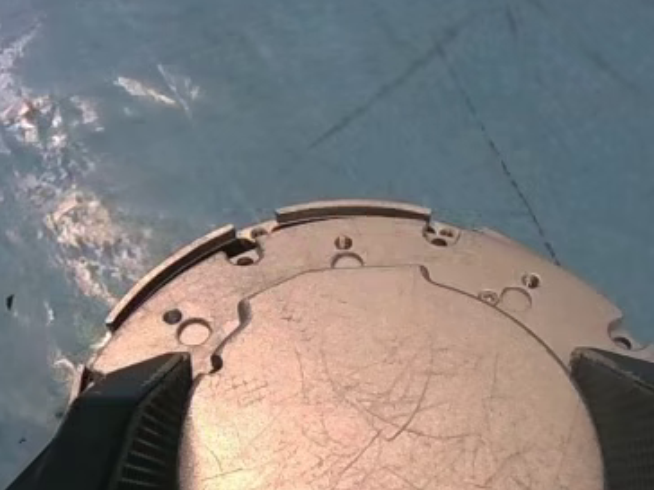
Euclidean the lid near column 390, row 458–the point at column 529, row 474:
0.7 inches
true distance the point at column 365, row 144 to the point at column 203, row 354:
3.9 inches
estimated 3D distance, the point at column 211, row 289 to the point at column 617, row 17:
6.6 inches
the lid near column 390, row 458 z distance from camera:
3.5 inches
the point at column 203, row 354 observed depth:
4.1 inches
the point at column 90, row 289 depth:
6.3 inches
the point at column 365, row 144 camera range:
7.4 inches
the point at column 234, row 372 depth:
3.8 inches
